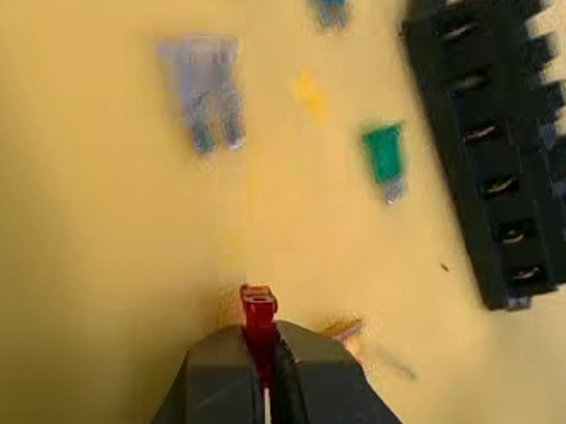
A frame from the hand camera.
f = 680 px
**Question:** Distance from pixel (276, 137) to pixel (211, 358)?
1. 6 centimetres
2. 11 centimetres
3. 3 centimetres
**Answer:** 1. 6 centimetres

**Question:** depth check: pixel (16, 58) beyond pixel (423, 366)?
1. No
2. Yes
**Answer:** 1. No

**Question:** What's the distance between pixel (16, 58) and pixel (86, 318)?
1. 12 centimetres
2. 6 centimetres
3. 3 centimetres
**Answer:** 3. 3 centimetres

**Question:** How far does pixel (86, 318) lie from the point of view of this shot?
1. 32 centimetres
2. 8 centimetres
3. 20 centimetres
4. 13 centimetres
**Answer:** 2. 8 centimetres

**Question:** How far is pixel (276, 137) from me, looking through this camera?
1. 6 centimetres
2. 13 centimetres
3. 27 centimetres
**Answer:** 2. 13 centimetres

